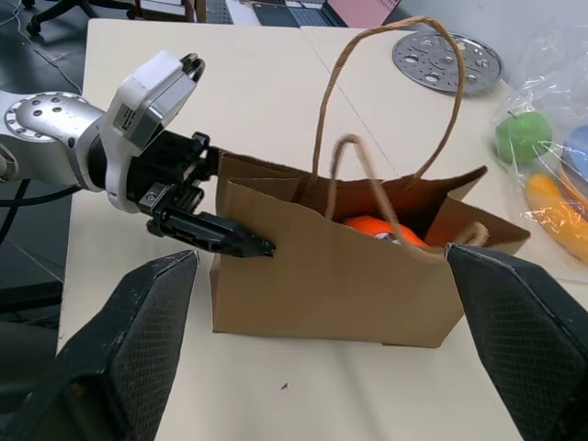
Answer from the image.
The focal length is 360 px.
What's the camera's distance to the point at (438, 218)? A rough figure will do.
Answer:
I'd estimate 29 centimeters.
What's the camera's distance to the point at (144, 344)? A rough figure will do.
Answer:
I'd estimate 7 centimeters.
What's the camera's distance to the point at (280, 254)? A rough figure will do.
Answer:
I'd estimate 24 centimeters.
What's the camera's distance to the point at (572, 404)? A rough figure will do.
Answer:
I'd estimate 6 centimeters.
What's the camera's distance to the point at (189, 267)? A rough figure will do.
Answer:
I'd estimate 10 centimeters.
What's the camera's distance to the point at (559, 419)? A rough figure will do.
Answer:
I'd estimate 6 centimeters.
